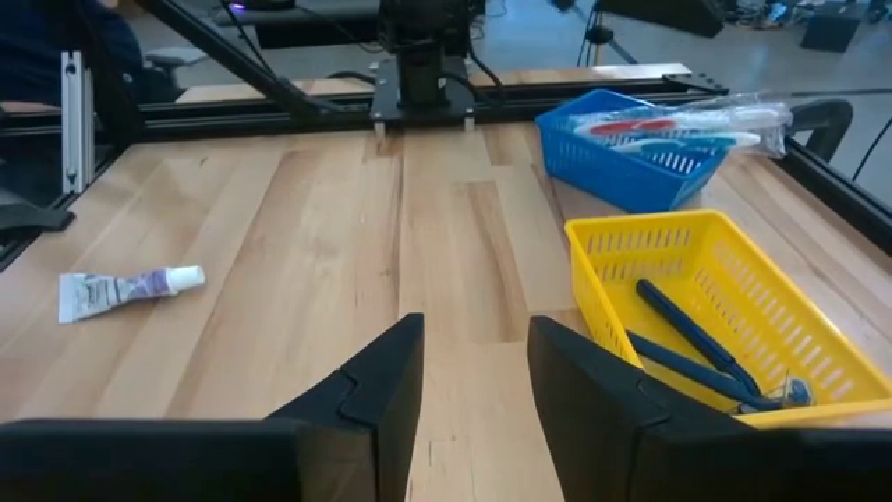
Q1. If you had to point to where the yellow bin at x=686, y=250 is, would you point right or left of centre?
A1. right

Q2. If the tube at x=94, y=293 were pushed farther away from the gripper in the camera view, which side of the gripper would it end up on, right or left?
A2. left

